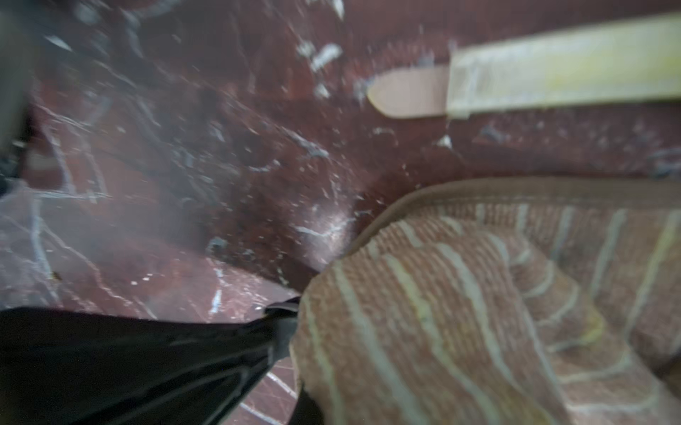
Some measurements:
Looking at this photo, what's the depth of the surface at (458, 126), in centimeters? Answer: Depth: 8.1cm.
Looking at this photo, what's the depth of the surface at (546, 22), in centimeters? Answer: Depth: 6.7cm.
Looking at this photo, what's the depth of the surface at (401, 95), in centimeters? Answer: Depth: 7.9cm.
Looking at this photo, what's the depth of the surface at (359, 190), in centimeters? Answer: Depth: 9.9cm.
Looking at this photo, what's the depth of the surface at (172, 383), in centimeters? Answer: Depth: 7.1cm.
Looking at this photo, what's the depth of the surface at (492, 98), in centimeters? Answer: Depth: 6.4cm.
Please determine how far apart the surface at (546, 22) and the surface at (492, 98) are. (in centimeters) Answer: I get 2.7cm.
